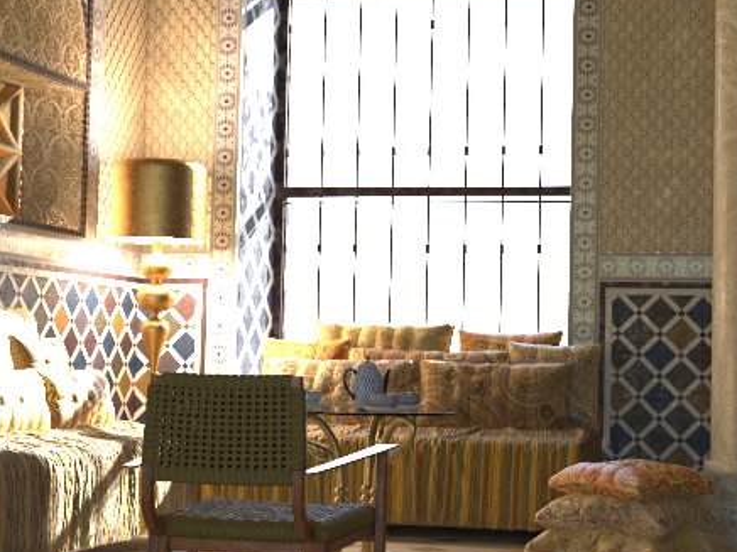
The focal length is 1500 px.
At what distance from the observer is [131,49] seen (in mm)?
12622

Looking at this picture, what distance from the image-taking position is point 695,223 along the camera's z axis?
37.9ft

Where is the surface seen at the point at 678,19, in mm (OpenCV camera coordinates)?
(2451, -2030, 11708)

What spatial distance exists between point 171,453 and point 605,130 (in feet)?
22.5

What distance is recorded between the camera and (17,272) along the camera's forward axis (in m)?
10.8

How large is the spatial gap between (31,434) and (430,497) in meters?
2.95

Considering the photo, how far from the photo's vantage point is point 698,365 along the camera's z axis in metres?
11.5

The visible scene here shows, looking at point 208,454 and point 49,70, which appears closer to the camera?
point 208,454

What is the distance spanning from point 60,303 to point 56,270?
0.25 meters

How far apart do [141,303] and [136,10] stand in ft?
8.56

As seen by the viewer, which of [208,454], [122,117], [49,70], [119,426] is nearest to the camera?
[208,454]

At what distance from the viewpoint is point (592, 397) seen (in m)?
11.2

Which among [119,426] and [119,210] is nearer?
[119,426]

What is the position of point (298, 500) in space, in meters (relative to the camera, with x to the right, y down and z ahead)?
(-0.26, 0.84, 5.60)

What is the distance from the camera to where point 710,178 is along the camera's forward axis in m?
11.6

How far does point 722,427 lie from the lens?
417 inches

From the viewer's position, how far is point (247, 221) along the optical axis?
506 inches

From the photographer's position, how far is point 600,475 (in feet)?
30.8

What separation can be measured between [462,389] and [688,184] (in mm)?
2427

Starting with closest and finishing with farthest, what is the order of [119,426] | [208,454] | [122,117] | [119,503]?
[208,454] → [119,503] → [119,426] → [122,117]

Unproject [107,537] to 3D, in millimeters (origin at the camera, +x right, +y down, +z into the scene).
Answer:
(-1582, 1594, 9207)

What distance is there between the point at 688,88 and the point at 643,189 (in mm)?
873

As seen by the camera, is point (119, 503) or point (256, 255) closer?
point (119, 503)
